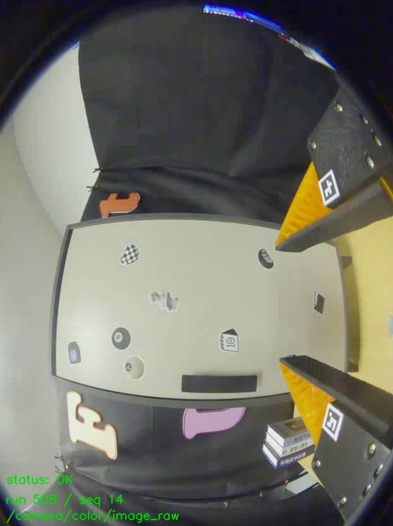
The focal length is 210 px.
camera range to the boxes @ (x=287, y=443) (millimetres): 375
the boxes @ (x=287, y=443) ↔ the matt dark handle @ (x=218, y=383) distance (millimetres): 416
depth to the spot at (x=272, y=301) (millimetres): 375
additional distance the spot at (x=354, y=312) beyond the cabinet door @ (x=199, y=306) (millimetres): 75
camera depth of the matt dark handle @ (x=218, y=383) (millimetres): 311
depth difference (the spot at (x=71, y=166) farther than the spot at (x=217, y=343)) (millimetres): 842
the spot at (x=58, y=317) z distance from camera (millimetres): 353
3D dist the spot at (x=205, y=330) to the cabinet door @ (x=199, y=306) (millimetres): 44
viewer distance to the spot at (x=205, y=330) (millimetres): 352
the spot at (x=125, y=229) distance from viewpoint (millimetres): 423
